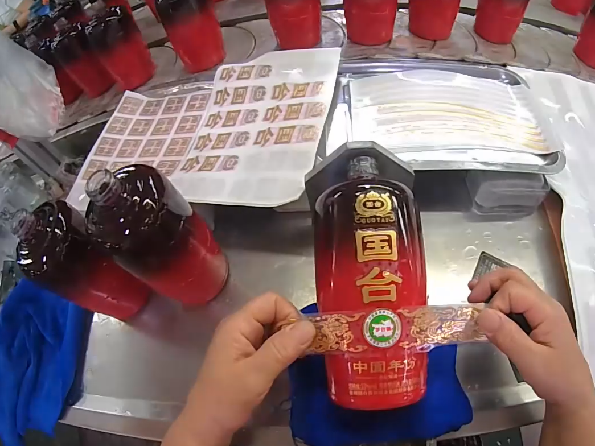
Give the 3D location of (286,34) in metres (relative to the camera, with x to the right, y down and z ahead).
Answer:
(-0.025, -0.307, 0.510)

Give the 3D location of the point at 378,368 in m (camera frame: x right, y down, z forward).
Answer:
(0.052, 0.094, 0.210)

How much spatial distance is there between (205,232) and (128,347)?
19.9 centimetres

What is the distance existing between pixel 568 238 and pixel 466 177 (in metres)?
0.146

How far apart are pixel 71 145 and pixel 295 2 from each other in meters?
0.454

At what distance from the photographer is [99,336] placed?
0.381 m

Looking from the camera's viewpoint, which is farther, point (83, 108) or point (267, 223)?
point (83, 108)

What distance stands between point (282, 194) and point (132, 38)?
1.409ft

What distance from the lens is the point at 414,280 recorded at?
24.2 cm

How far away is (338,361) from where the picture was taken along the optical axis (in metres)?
0.228

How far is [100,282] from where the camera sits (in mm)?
316

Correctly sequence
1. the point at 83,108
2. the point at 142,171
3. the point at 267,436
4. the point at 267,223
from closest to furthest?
the point at 142,171 → the point at 267,436 → the point at 267,223 → the point at 83,108

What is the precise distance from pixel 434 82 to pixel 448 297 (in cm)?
28.2

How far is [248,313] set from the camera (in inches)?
9.41

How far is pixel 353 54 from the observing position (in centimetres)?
49.8

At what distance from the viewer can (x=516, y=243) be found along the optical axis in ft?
1.146

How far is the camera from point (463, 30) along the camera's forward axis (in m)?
0.514

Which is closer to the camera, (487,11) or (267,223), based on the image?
(267,223)

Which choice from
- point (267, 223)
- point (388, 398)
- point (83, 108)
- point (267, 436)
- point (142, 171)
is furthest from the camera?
point (83, 108)

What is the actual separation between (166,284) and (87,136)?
40.3 cm

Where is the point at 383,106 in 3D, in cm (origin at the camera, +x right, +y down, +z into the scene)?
(10.2, -14.7, 40.9)

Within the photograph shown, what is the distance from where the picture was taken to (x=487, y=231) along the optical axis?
0.360 m
